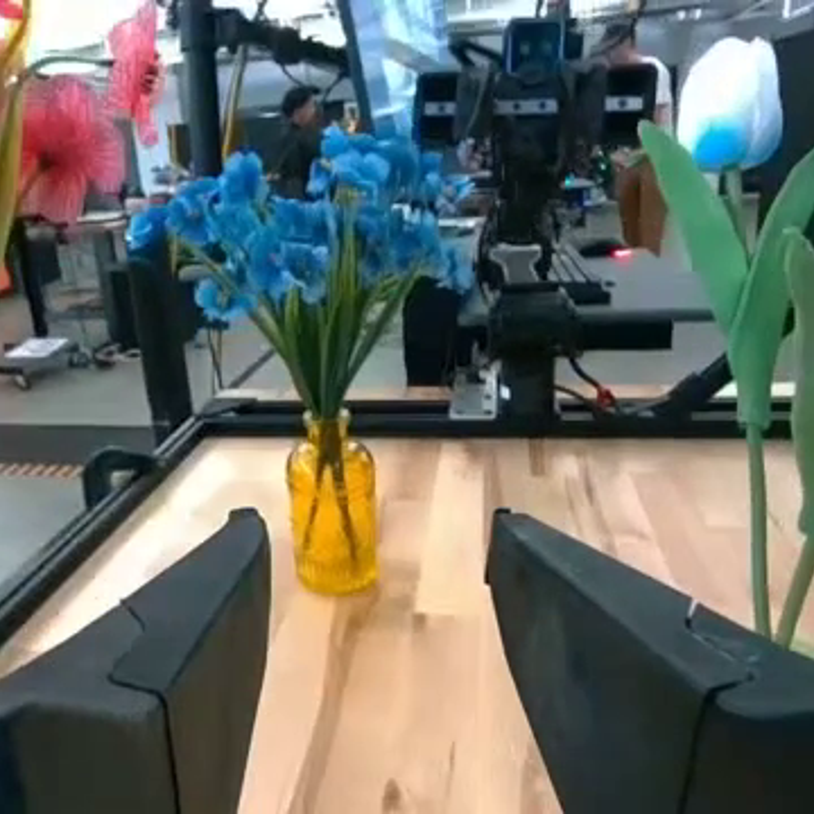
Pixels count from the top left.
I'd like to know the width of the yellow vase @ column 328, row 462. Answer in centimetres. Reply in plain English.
The real width of the yellow vase @ column 328, row 462 is roughly 5.8 cm.

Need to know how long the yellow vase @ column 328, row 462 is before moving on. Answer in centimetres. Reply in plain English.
The length of the yellow vase @ column 328, row 462 is about 12.4 cm.

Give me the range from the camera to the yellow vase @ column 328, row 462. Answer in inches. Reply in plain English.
From the lens, the yellow vase @ column 328, row 462 is about 20.2 in away.

